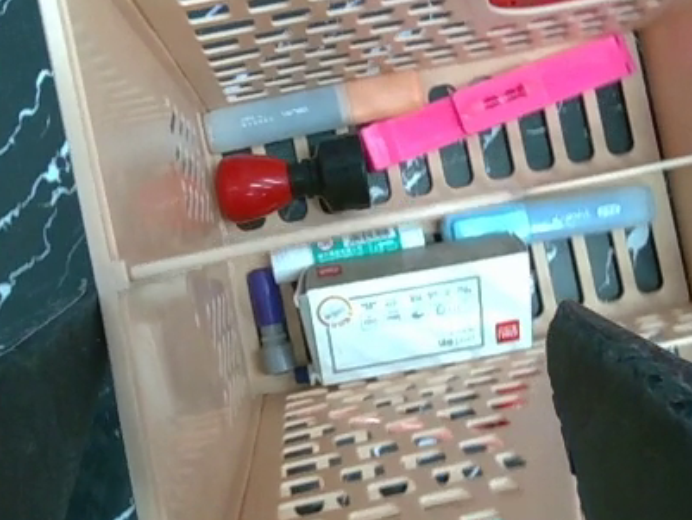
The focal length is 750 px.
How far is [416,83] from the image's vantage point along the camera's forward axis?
15.12 inches

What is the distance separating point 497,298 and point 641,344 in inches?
9.22

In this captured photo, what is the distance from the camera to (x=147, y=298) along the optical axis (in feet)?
0.564

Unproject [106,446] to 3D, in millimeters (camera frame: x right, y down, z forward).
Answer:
(-132, 102, 413)

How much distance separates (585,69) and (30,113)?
0.304m

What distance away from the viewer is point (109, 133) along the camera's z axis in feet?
0.544

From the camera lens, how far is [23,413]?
0.360 feet

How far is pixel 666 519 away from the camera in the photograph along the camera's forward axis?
9.8 cm

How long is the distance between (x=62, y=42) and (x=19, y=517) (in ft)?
0.308

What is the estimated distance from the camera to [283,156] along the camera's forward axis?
0.389m

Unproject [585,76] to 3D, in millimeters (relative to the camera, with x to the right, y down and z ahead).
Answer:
(128, -98, 395)

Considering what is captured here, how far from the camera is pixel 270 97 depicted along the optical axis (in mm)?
372

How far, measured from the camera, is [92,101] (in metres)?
0.158

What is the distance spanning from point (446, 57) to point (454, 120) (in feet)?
0.122

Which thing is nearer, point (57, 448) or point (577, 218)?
point (57, 448)

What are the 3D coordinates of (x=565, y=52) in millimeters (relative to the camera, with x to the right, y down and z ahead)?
(116, -110, 392)

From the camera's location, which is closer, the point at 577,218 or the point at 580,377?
the point at 580,377

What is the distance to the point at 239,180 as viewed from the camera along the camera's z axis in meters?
0.365

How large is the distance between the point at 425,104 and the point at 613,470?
0.296 metres

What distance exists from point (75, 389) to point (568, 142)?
0.339m
